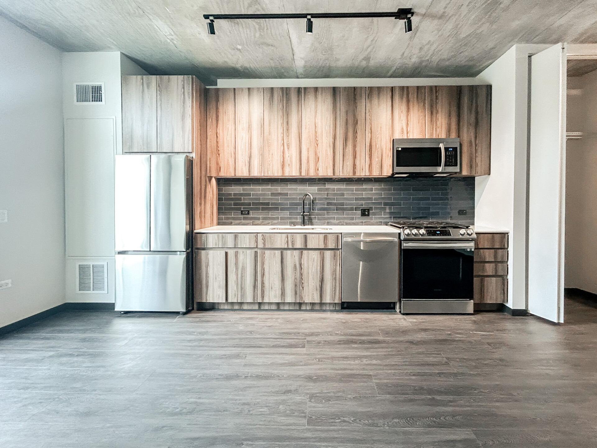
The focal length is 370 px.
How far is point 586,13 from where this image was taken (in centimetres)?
309

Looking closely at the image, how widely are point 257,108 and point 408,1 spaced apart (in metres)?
1.99

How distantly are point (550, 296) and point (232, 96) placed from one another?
156 inches

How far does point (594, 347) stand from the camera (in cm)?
296

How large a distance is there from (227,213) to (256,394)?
2.86 meters

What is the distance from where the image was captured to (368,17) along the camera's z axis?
3.05 meters

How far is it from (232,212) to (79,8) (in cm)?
254

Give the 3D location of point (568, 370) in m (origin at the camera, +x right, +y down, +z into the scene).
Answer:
(1.86, 1.01, 2.54)

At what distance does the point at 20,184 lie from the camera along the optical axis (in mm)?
3432

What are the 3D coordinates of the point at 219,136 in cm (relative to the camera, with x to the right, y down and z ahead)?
(-92, -103, 434)

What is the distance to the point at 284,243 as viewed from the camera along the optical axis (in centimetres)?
403

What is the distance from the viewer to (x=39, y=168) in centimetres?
366

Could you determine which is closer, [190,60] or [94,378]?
[94,378]

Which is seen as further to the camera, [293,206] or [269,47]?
[293,206]

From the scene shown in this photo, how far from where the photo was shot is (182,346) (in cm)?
302

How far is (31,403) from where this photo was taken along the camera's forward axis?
2.12m

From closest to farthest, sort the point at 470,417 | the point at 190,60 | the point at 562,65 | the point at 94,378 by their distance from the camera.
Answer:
1. the point at 470,417
2. the point at 94,378
3. the point at 562,65
4. the point at 190,60

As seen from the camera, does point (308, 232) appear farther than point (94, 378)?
Yes

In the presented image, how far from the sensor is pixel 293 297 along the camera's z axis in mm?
4039

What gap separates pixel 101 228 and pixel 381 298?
10.3 feet

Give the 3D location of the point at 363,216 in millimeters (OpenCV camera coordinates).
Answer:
(822, -101, 4695)

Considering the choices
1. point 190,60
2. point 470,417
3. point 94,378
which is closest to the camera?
point 470,417

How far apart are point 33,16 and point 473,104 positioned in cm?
443
